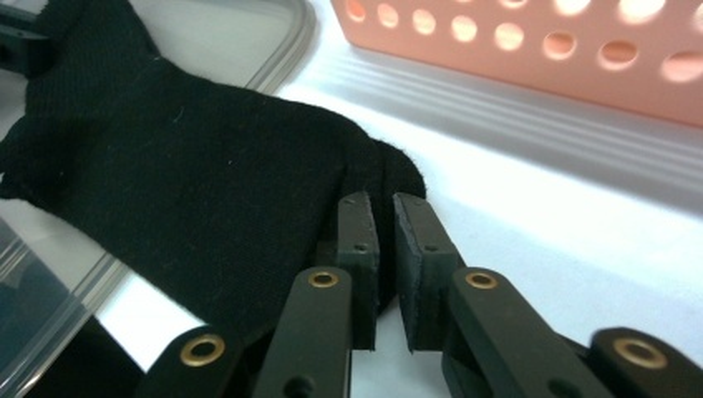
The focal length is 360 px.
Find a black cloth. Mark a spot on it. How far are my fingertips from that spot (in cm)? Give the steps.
Where the fingertips would meet: at (378, 226), depth: about 11.2 cm
Black cloth: at (198, 169), depth: about 13.5 cm
Ahead = object depth - fingertip depth = 13.5 - 11.2 = 2.3 cm
Right of the fingertips: about -6.6 cm
Down from the fingertips: about -1.9 cm
Total distance = sqrt(ahead^2 + right^2 + down^2) = sqrt(2.3^2 + (-6.6)^2 + (-1.9)^2) = 7.2 cm
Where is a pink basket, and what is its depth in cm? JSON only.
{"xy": [609, 53], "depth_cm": 9.9}
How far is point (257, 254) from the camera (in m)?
0.102
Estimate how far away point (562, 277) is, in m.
0.098
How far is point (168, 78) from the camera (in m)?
0.175
